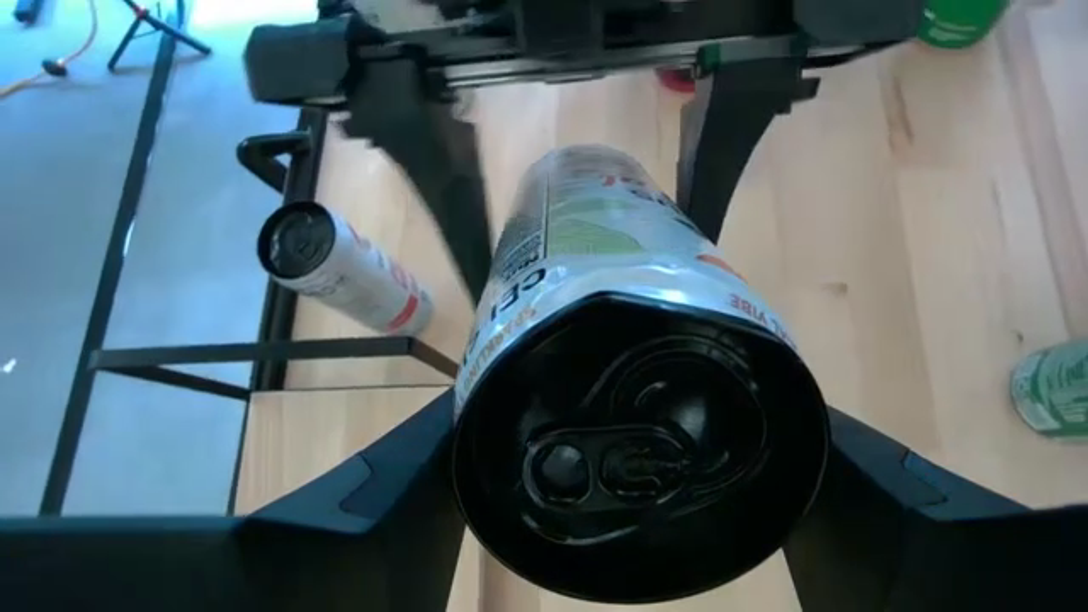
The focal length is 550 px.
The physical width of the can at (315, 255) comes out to 5 cm.
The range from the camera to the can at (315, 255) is 34 cm.
